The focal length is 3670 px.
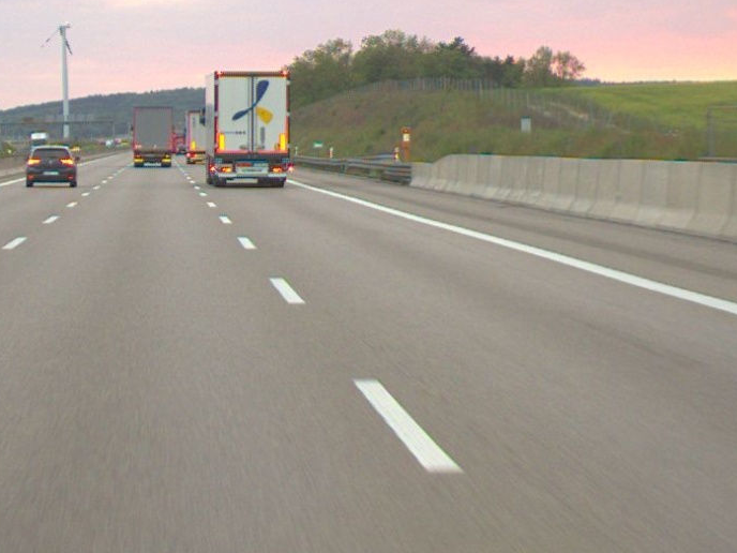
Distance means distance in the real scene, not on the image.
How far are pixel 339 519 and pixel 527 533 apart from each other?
90 cm

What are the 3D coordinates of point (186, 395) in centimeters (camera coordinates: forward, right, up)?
(2228, -110, -72)

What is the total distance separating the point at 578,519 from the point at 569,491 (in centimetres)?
120

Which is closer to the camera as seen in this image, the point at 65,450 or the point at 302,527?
the point at 302,527

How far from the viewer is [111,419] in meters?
20.2

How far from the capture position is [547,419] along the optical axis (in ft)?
66.8

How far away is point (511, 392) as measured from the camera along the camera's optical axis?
74.6ft

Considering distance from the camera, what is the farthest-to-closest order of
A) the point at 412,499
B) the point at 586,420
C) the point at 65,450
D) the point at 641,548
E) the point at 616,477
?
the point at 586,420 → the point at 65,450 → the point at 616,477 → the point at 412,499 → the point at 641,548

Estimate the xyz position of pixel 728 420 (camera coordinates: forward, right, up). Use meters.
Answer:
(20.33, 1.98, -0.78)

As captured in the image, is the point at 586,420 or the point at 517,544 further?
the point at 586,420

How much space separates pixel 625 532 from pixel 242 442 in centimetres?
466

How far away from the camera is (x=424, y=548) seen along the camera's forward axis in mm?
14116

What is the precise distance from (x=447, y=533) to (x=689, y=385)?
8.99 meters

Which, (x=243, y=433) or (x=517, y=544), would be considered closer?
(x=517, y=544)

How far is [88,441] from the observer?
19.0 meters

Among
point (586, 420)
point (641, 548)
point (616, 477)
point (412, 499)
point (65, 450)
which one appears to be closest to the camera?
point (641, 548)

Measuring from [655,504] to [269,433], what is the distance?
13.0 ft

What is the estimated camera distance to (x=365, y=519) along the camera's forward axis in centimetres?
1514

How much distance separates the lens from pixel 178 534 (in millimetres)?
14642

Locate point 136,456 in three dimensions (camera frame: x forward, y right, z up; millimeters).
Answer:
(18195, -1149, -887)

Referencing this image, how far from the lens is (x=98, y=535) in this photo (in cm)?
1451

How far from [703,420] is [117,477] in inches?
175

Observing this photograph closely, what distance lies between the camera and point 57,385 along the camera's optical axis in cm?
2333
